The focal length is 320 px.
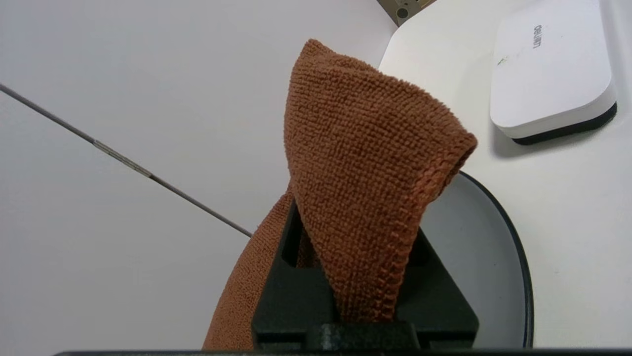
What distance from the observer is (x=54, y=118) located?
22.9 centimetres

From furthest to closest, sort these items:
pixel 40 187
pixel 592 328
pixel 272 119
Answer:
pixel 272 119
pixel 40 187
pixel 592 328

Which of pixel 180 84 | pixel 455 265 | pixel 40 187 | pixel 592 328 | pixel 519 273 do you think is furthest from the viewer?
pixel 180 84

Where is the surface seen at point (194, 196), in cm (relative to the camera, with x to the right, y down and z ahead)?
(-10.6, 1.9, 28.4)

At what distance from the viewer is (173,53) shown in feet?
0.932

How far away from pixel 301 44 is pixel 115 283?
0.306 m

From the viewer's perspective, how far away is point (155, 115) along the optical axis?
270 millimetres

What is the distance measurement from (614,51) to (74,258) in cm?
38.3

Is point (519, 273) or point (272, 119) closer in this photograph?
point (519, 273)

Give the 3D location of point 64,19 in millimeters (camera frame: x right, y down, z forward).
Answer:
(-188, -118, 239)

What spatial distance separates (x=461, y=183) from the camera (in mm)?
218

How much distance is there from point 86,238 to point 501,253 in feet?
0.911

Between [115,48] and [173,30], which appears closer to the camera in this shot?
[115,48]

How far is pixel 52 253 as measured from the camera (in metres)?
0.221

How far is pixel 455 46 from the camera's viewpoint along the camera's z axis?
0.335 meters

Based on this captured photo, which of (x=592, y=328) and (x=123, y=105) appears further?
(x=123, y=105)

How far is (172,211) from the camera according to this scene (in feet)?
0.890

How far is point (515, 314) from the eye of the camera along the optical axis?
153 mm

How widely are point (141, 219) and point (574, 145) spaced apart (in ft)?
0.996

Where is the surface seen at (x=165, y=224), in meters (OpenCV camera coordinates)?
(-0.124, 0.041, 0.267)

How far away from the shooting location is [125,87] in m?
0.258

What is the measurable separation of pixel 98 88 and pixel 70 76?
0.019 metres

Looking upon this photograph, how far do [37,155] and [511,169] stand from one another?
0.323 m
